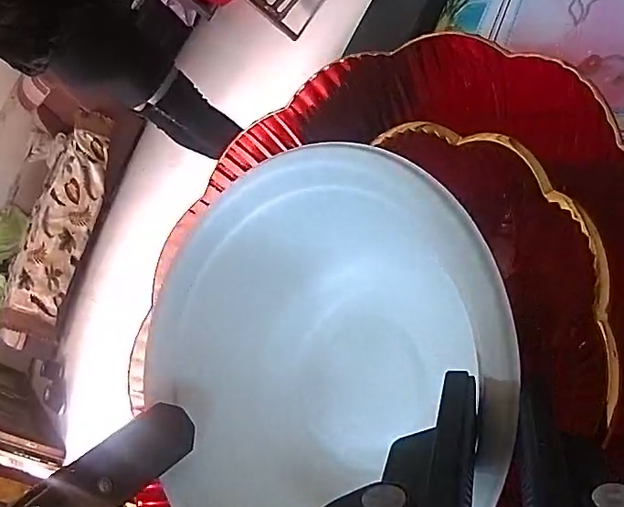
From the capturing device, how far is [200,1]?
12.157 feet

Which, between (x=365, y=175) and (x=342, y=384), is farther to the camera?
(x=342, y=384)

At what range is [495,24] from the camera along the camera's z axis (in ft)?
0.764

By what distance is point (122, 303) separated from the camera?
105.08 inches

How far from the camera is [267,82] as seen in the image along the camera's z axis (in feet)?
7.811

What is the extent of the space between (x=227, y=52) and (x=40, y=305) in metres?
1.909

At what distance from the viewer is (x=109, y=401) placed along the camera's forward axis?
2.442 meters

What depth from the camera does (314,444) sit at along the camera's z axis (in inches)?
7.33

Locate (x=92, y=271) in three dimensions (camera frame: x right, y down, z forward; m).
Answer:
(-1.370, 0.112, 3.283)

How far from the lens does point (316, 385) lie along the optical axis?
0.189 metres

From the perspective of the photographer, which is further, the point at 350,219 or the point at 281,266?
the point at 281,266

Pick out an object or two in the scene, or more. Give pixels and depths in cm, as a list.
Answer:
- small red plate [557,256]: 13.7 cm
- large red plate [521,91]: 14.9 cm

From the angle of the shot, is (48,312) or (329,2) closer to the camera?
(329,2)

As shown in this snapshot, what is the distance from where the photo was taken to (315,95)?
21.4 cm

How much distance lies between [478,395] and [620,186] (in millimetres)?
59

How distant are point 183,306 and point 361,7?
2108mm

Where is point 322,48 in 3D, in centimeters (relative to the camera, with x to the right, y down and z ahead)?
(0.8, -80.1, 214.0)

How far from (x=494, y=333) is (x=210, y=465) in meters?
0.117
